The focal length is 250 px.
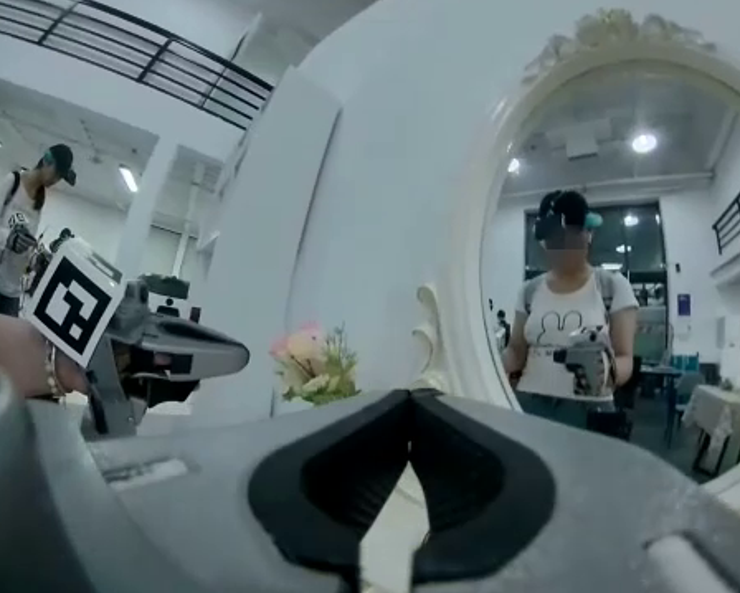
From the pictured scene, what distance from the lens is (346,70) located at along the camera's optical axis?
3.114ft

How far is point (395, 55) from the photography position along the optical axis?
2.039 ft

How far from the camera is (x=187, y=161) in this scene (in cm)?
245.2

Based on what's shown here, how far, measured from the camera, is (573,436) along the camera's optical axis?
0.057m

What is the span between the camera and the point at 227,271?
676 mm

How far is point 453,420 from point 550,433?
33mm

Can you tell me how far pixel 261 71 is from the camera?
2.851 m

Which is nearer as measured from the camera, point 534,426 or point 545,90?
point 534,426

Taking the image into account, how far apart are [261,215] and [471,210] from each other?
635 mm

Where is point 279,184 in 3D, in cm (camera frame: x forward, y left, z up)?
(74.4, 29.8, 35.2)

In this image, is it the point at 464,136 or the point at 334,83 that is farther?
the point at 334,83

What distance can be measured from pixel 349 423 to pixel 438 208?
0.385m

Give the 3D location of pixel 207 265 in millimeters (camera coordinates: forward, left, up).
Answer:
(1218, 857, 144)

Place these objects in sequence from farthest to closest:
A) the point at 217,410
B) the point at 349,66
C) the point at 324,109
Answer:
1. the point at 349,66
2. the point at 324,109
3. the point at 217,410

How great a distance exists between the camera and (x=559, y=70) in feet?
0.694

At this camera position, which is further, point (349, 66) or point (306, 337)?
point (349, 66)

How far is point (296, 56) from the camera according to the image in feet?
9.837

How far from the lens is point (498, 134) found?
28.6cm

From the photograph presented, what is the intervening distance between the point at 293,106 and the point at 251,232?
1.558ft

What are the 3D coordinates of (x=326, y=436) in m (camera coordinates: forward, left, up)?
(0.073, 0.014, -0.043)

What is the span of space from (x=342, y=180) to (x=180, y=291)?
173.6 cm

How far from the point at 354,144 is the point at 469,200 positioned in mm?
517

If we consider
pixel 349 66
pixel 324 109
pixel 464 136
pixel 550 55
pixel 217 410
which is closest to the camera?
pixel 550 55
